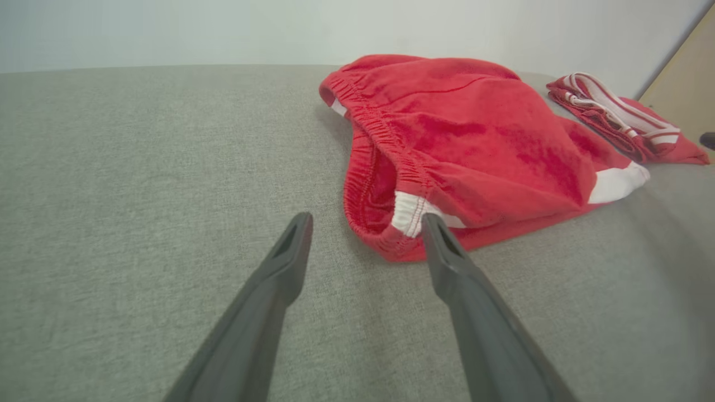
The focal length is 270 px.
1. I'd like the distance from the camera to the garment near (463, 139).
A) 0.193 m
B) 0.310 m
A
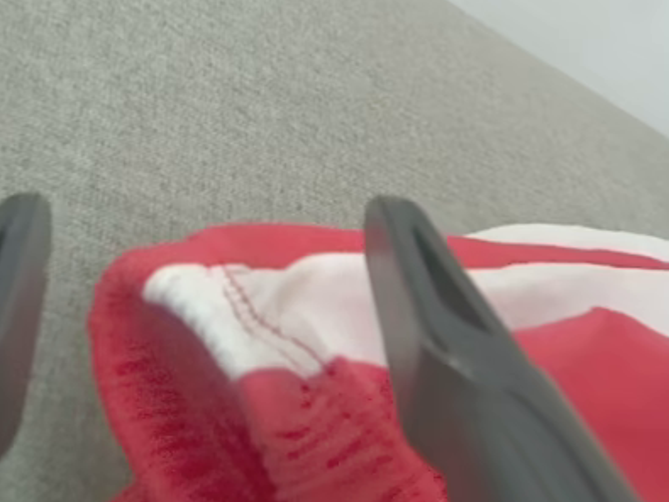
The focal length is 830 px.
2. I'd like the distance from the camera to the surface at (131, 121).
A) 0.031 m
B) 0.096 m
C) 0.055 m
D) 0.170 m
D
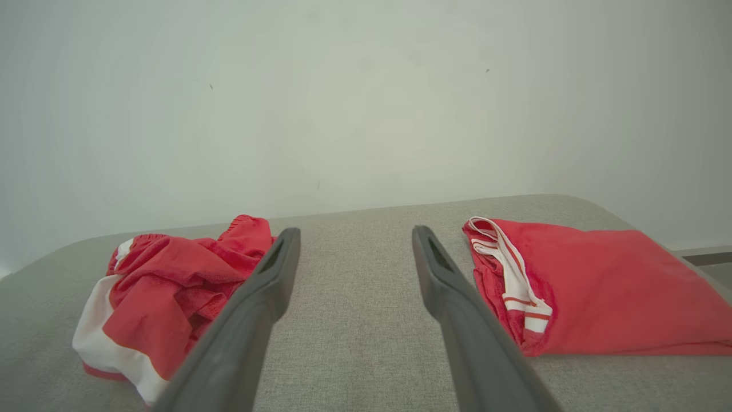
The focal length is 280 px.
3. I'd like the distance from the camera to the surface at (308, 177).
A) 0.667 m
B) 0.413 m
A
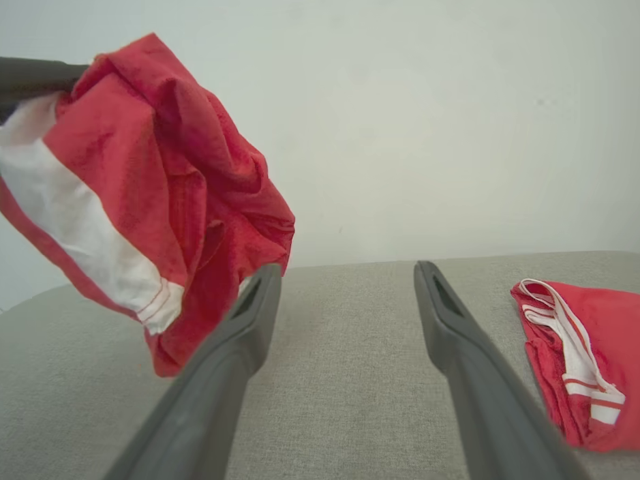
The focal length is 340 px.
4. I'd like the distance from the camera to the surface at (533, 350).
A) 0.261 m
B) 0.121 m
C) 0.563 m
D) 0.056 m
A
